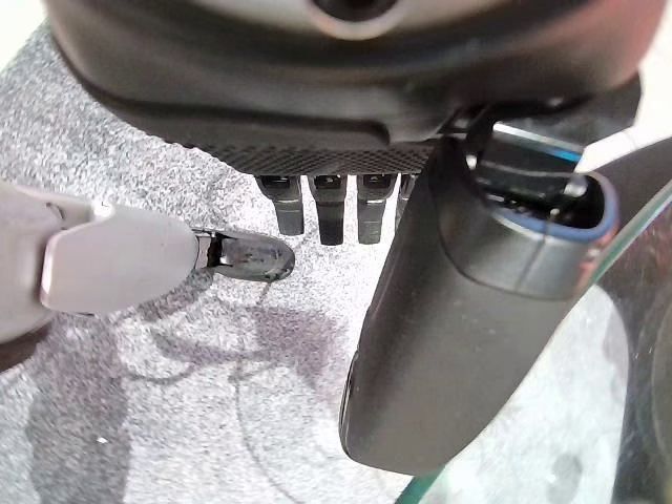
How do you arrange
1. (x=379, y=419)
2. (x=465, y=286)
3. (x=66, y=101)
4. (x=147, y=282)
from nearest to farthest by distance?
(x=465, y=286), (x=379, y=419), (x=147, y=282), (x=66, y=101)

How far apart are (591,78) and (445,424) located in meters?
0.07

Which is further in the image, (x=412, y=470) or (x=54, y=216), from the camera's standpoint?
(x=54, y=216)

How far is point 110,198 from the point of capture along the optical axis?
0.43 m

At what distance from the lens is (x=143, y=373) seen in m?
0.42

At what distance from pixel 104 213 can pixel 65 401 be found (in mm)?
373

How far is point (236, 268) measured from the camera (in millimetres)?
423

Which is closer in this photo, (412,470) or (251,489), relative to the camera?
(412,470)

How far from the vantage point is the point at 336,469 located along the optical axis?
0.47 m

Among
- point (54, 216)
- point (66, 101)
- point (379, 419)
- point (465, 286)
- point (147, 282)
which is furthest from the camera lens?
point (66, 101)

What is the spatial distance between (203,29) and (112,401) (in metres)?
0.51

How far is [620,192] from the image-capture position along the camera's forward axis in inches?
8.42

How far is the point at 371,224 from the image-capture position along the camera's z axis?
18.2 centimetres

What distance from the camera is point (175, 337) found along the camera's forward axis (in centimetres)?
43.0

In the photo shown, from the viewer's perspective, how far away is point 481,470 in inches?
21.59

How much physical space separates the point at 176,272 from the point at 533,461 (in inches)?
26.33

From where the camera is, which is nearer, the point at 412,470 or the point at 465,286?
the point at 465,286

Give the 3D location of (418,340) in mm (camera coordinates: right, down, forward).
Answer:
(13, 14, 60)

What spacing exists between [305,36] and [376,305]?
0.05 meters

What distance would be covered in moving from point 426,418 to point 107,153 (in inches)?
21.09

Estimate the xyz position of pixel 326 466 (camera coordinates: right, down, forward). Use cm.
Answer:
(-3.4, 29.2, 46.5)

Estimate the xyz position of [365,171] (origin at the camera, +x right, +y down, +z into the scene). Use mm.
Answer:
(5, -29, 97)

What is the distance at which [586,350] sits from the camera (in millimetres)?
623
